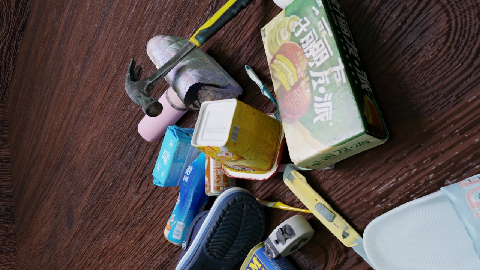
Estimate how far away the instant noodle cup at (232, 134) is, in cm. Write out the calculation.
Edges: (191, 140), (284, 140)
Actual size across the line of sight: about 14.8 cm
Apparent size = 284 - 191 = 93 px
Focal length: about 340 px
Depth = focal length * actual size / apparent size = 340 * 14.8 / 93 = 54.1 cm
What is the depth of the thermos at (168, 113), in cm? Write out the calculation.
Edges: (179, 98), (141, 136)
Actual size across the line of sight: about 12.7 cm
Apparent size = sqrt((179 - 141)^2 + (136 - 98)^2) = 54 px
Depth = focal length * actual size / apparent size = 340 * 12.7 / 54 = 80.0 cm
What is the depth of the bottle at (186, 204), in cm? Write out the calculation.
Edges: (205, 154), (173, 244)
Actual size across the line of sight: about 19.1 cm
Apparent size = sqrt((205 - 173)^2 + (244 - 154)^2) = 96 px
Depth = focal length * actual size / apparent size = 340 * 19.1 / 96 = 67.6 cm
